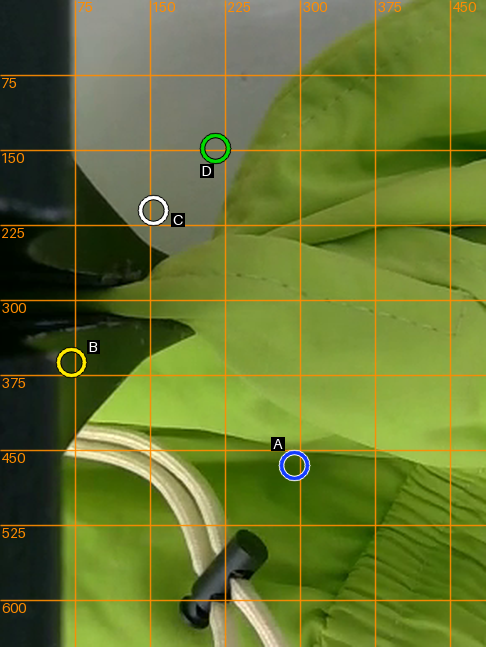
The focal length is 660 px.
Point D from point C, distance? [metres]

approx. 0.03 m

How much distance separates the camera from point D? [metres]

approx. 0.20 m

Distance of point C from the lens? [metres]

approx. 0.22 m

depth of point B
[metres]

approx. 0.08 m

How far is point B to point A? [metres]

approx. 0.13 m

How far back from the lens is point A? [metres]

approx. 0.19 m

